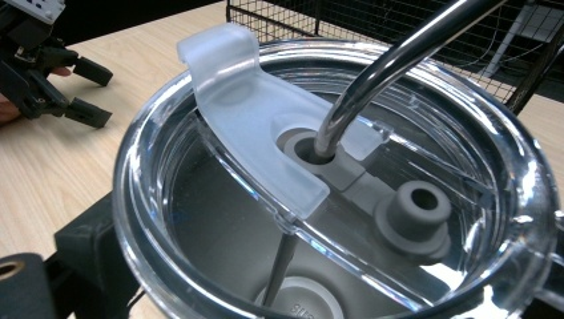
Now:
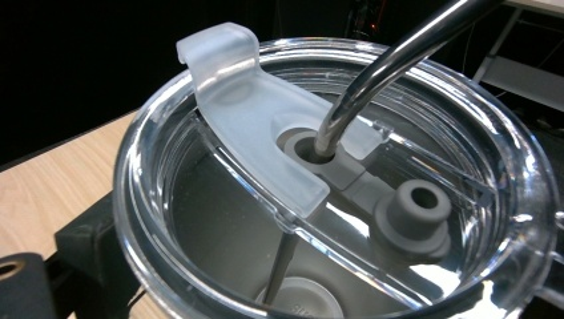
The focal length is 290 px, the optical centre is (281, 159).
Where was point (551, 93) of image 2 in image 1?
out of view
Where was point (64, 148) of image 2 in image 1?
[150, 24]
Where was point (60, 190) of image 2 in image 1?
[154, 46]
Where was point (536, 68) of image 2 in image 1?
out of view
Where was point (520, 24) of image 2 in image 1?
out of view
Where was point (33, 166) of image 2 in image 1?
[129, 33]
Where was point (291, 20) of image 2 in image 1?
out of view
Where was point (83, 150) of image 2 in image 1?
[166, 26]
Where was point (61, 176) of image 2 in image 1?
[153, 38]
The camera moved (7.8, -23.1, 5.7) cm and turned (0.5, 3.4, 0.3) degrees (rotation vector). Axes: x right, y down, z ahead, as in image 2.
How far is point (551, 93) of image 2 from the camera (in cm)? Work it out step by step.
Match in image 1: out of view, so can't triangulate
Estimated depth ≈ 137.1 cm
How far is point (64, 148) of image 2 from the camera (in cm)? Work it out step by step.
Match in image 1: (150, 24)
Lens distortion: small
Corrected for the turn = (150, 24) rotated by (-0.5, -3.4, -0.3) degrees = (129, 24)
Parallax in y = 24 − 148 = -124 px
Pixels from centre = 24 − 159 = -135 px
Depth = (focal length × move down − pixels from centre × move ahead) / parallax = (290 × (-23.1) − (-135) × 5.7) / (-124) = (-6699 − (-769.5)) / (-124) = -5929.5 / (-124) = 47.8 cm
